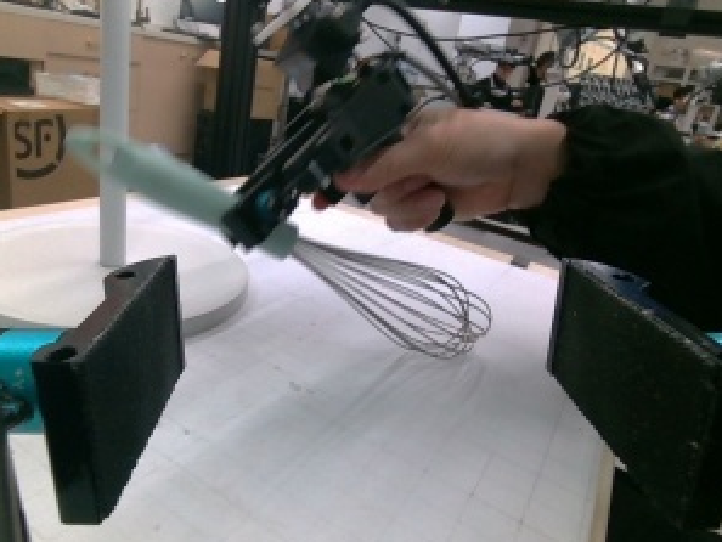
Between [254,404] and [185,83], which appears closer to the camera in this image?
[254,404]

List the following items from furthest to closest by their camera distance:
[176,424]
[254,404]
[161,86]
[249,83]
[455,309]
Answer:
1. [161,86]
2. [249,83]
3. [455,309]
4. [254,404]
5. [176,424]

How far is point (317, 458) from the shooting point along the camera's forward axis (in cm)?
25.9

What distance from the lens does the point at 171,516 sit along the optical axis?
20.9 cm

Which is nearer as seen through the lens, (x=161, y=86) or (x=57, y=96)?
(x=57, y=96)

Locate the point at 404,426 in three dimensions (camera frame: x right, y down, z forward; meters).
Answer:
(0.024, 0.086, 0.297)

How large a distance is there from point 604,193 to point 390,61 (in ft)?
0.486

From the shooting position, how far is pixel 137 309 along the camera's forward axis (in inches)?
3.19

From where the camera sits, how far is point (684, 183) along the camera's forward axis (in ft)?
1.025

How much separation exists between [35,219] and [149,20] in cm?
333.7

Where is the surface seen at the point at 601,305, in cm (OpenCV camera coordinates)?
(4.1, 0.6, 9.4)

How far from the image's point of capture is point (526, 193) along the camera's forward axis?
0.336 m

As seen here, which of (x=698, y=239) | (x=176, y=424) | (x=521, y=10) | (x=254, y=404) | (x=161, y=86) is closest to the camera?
(x=176, y=424)

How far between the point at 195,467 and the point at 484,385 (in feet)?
0.652

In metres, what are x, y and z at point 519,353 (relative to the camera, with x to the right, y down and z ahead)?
(0.118, 0.062, 0.410)

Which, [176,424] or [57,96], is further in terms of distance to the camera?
[57,96]

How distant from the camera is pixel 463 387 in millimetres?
349

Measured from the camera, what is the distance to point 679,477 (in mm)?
76

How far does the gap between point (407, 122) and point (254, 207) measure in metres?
0.100

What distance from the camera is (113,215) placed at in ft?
1.209

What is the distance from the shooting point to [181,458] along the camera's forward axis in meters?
0.239

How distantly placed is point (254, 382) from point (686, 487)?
10.10 inches

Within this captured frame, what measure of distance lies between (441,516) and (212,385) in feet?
0.455
